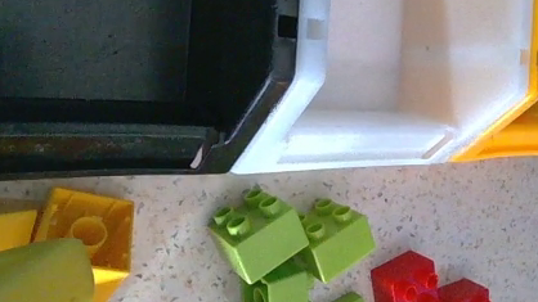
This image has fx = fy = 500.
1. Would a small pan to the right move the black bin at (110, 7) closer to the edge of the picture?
yes
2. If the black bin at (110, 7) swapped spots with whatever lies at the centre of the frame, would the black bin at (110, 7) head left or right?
right
